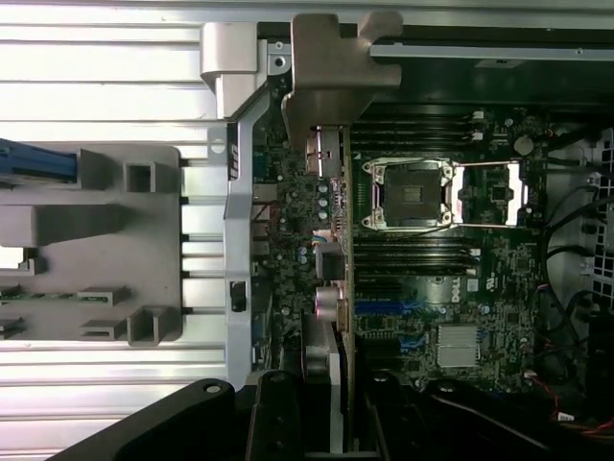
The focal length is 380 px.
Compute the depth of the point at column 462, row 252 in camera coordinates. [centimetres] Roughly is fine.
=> Approx. 39 centimetres.
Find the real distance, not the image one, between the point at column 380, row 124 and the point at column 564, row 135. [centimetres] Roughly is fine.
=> Approx. 20 centimetres.
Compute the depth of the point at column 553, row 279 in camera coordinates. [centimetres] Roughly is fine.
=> Approx. 41 centimetres.
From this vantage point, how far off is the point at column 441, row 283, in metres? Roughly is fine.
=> Approx. 0.39 metres.
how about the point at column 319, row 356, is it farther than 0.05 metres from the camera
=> Yes.
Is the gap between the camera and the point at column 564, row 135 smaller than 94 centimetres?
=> Yes.
